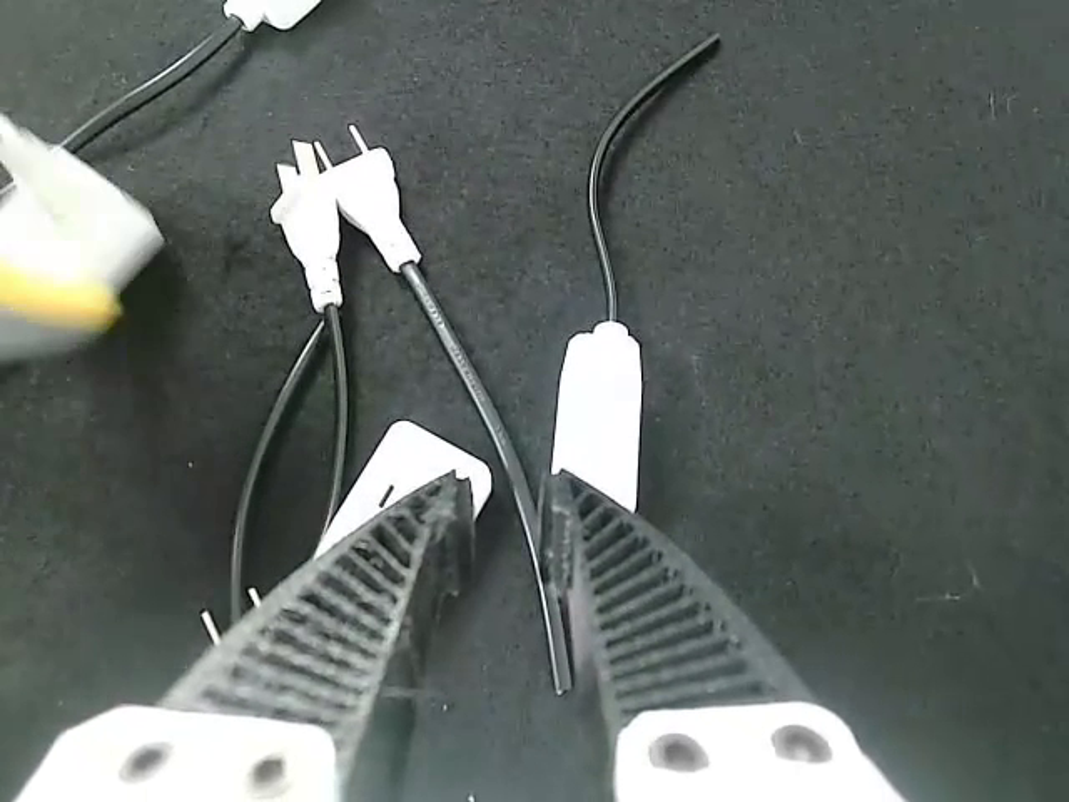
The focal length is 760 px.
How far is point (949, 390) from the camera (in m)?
0.21
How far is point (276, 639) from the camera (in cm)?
9.1
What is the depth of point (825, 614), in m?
0.19
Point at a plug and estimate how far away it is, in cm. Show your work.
Pixel: (361, 182)
Edges: (341, 211), (399, 189)
Apparent size = sqrt((399 - 341)**2 + (211 - 189)**2) = 62 px
Real size ~ 1.9 cm
Depth = focal length * real size / apparent size = 760 * 1.9 / 62 = 23.3 cm
